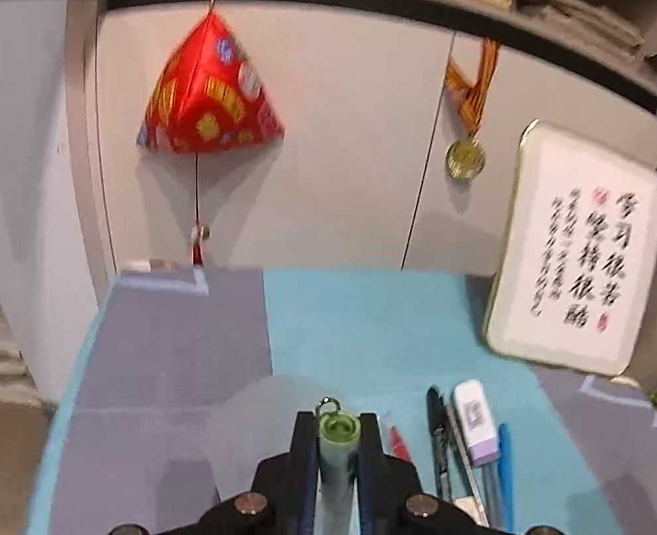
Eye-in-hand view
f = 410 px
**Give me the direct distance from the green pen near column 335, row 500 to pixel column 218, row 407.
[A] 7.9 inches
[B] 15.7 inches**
A

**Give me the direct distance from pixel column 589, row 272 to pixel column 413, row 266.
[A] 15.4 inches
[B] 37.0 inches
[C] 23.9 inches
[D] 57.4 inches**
A

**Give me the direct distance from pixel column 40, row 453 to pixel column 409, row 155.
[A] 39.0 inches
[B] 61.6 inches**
A

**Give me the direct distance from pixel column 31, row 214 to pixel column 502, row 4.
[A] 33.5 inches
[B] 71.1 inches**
A

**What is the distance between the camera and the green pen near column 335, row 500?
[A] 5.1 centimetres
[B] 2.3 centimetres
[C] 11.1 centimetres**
C

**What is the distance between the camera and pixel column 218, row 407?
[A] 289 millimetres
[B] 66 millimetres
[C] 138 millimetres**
A

